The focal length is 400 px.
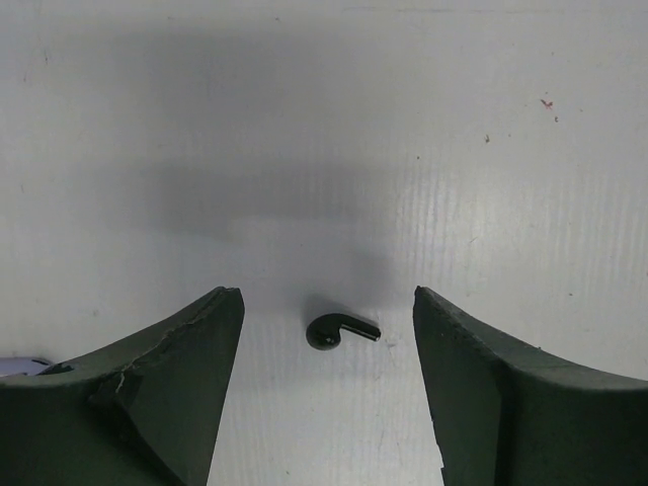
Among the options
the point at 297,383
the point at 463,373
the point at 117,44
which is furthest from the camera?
the point at 297,383

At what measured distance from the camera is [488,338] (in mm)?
93

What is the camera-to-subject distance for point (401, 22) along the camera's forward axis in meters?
0.154

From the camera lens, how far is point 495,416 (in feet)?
0.245

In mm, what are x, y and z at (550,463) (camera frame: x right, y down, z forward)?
(35, 33, 60)

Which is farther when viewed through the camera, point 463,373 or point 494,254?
point 494,254

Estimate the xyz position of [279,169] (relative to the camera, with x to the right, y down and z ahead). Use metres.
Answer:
(-0.018, -0.032, 0.164)

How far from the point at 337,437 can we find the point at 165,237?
0.402 ft

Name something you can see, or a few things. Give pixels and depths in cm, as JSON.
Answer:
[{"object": "earbud", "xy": [323, 330], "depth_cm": 17.4}, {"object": "counter", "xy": [304, 122], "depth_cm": 16.1}]

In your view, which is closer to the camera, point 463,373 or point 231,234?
point 463,373

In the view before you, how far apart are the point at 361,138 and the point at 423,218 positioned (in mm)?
43

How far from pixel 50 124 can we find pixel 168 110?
4.9 centimetres

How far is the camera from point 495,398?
0.074 meters

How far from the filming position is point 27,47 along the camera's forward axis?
0.153 m

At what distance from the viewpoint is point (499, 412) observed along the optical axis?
7.2 cm

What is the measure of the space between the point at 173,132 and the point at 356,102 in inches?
2.96

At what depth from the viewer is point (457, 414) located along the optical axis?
9.7cm

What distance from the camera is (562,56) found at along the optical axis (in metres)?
0.158
